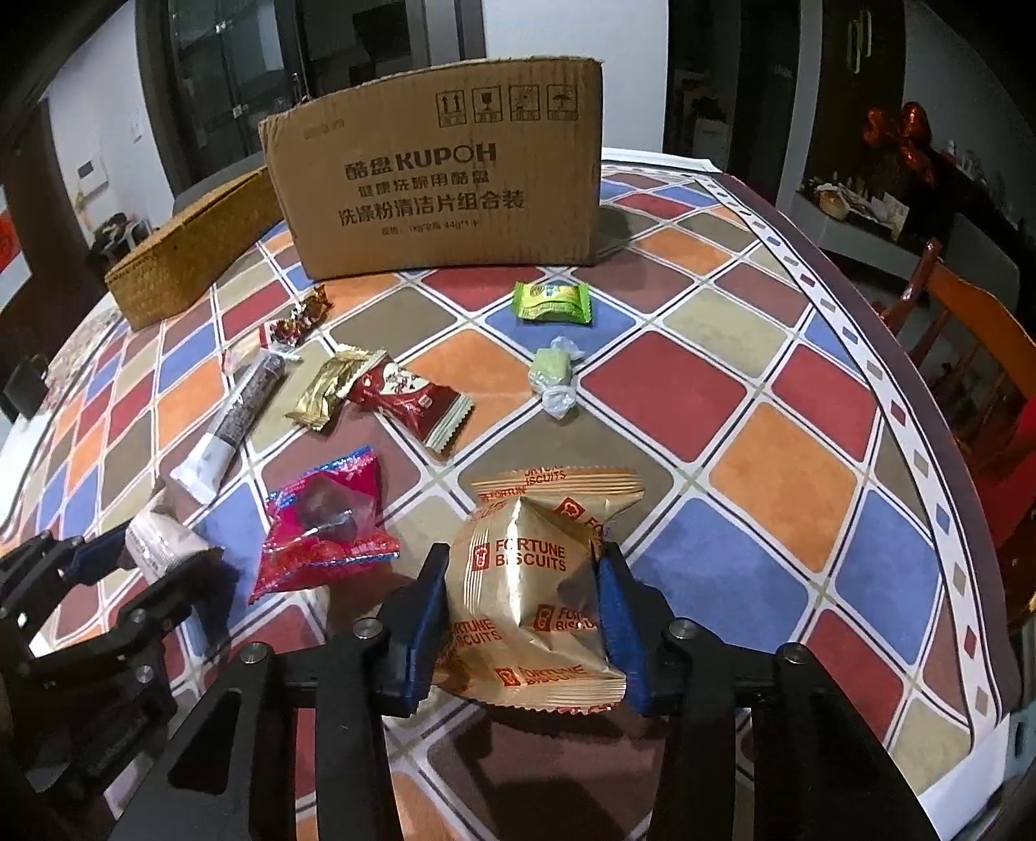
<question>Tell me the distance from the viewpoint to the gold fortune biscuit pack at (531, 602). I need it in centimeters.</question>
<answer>8 centimeters</answer>
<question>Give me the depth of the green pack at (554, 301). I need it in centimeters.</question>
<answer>22 centimeters</answer>
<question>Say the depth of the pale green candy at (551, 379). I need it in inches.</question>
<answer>7 inches</answer>
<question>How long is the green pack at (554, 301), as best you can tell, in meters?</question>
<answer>0.05 meters</answer>
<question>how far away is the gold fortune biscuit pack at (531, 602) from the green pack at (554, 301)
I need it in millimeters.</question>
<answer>177 millimeters</answer>
